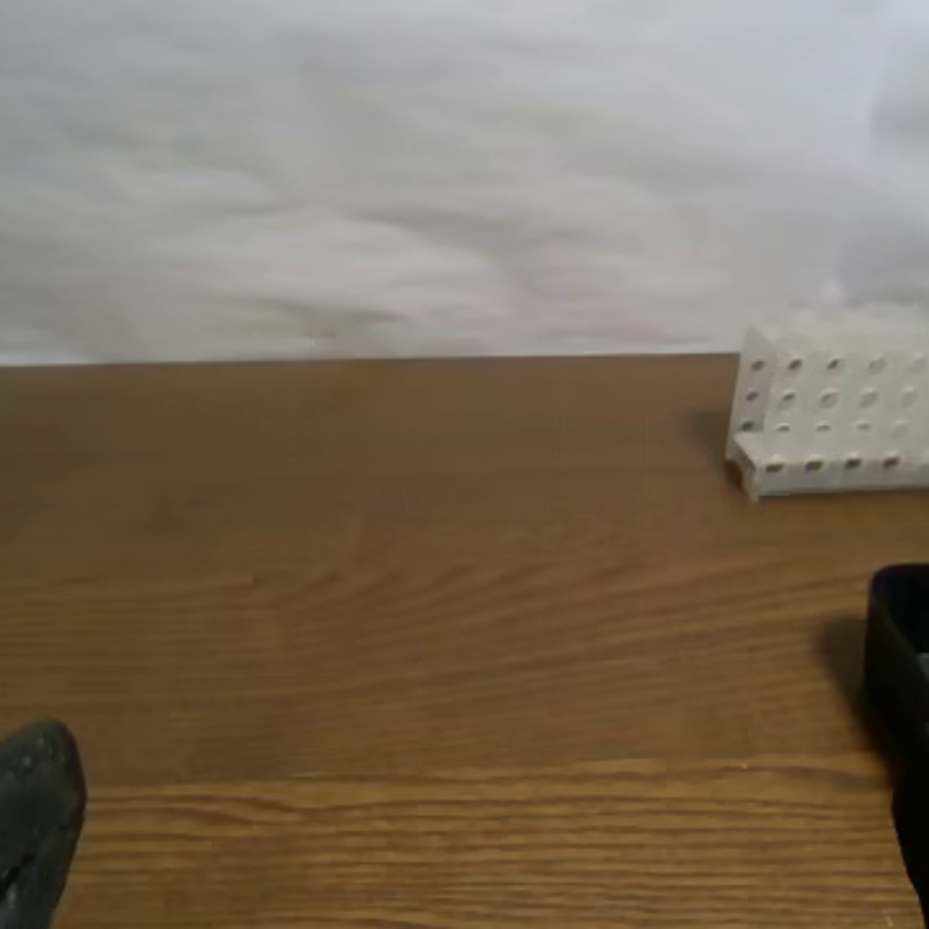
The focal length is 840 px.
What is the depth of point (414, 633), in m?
0.37
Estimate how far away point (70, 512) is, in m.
0.46
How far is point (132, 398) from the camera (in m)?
0.58
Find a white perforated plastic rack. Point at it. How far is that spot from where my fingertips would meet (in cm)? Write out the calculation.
Where the fingertips would meet: pixel (484, 776), depth ≈ 9.6 cm
White perforated plastic rack: pixel (899, 396), depth ≈ 44.8 cm
Forward = object depth − fingertip depth = 44.8 − 9.6 = 35.2 cm
Right of the fingertips ≈ 22.4 cm
Down from the fingertips ≈ -7.4 cm
Total distance = √(forward² + right² + down²) = √(35.2² + 22.4² + (-7.4)²) = 42.4 cm
